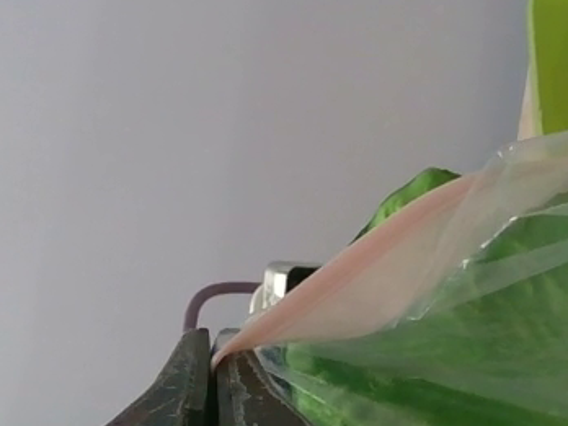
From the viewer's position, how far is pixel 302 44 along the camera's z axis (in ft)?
2.548

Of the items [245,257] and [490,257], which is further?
[245,257]

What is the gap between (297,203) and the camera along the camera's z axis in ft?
2.500

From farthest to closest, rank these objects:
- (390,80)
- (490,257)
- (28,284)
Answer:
(390,80)
(28,284)
(490,257)

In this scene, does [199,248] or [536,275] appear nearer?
[536,275]

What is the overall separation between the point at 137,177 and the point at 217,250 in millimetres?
115

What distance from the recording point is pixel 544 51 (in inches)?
20.80

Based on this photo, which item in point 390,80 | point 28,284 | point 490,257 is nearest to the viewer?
point 490,257

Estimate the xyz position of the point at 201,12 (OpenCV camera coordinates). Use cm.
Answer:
(-9.1, -21.5, 76.6)

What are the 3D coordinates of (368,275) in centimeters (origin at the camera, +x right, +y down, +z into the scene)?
(1.7, 1.3, 14.9)

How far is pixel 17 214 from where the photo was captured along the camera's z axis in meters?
0.726

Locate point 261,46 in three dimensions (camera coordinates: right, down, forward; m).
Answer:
(-0.026, -0.179, 0.771)

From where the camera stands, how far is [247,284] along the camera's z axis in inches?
29.47

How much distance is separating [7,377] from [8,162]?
0.743ft

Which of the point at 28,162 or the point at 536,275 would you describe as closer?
the point at 536,275

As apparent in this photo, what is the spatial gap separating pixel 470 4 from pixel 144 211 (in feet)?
1.392

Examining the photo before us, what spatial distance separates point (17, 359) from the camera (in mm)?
714

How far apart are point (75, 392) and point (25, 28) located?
1.278 feet

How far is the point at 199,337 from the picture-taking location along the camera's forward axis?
0.467 feet

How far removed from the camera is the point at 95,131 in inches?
29.23

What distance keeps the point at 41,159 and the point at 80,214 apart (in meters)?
0.072

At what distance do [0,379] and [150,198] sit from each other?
24.6 cm

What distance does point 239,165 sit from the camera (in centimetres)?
75.8
